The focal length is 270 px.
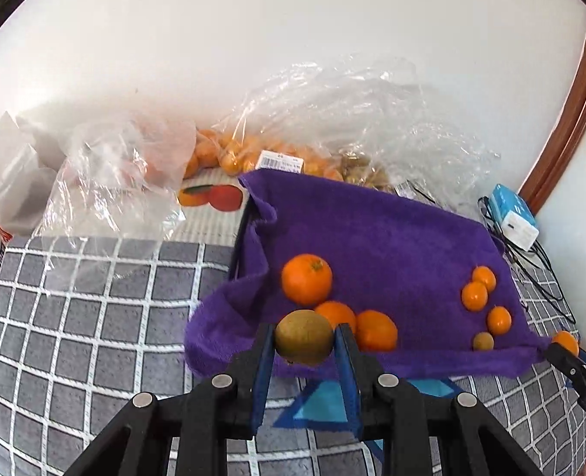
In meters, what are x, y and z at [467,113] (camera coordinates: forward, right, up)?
(0.374, 0.316, 0.242)

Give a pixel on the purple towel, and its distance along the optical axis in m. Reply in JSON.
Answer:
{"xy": [376, 239], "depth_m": 0.292}

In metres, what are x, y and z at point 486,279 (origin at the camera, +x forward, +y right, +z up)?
(0.253, 0.231, -0.044)

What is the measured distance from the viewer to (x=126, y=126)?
248mm

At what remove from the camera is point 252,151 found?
332 millimetres

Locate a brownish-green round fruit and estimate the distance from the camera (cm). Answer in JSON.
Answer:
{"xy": [303, 336], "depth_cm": 10.4}

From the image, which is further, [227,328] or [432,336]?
[432,336]

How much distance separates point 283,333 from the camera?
0.11 metres

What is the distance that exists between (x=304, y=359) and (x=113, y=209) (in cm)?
23.6

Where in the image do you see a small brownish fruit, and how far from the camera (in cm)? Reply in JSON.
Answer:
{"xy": [484, 341], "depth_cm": 19.7}

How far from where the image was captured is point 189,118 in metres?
0.36

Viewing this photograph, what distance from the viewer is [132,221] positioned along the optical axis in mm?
225

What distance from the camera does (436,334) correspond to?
215 mm

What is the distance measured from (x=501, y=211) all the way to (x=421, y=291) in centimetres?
33.6

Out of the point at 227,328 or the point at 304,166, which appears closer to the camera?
the point at 227,328

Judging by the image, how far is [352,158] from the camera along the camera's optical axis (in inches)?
14.27

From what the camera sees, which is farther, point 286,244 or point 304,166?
point 304,166

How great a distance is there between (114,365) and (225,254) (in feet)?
0.46

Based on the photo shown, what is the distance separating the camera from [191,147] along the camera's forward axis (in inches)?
11.02

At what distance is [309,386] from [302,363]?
83mm
